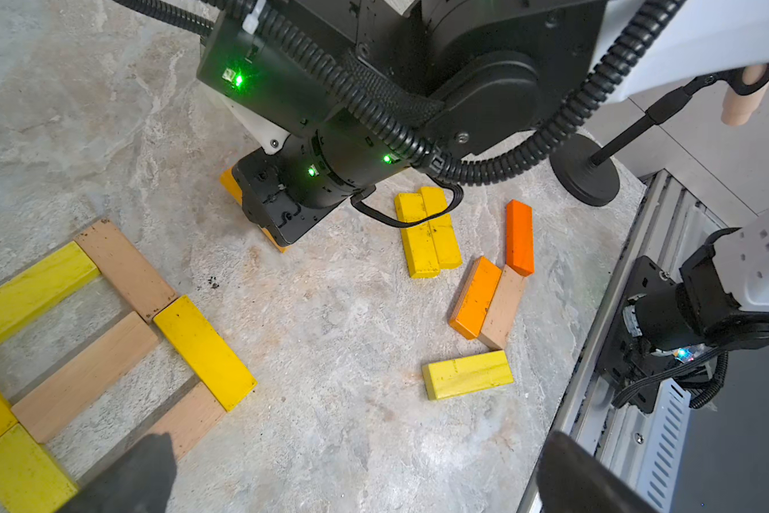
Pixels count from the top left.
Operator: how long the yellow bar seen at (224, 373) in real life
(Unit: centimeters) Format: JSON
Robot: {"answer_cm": 8.8}
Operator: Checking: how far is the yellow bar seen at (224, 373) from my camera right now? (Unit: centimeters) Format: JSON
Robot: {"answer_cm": 29.5}
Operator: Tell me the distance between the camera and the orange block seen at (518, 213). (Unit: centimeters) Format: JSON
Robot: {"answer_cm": 47.8}
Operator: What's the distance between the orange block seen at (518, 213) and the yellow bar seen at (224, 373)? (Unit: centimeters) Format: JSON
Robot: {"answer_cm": 37.4}
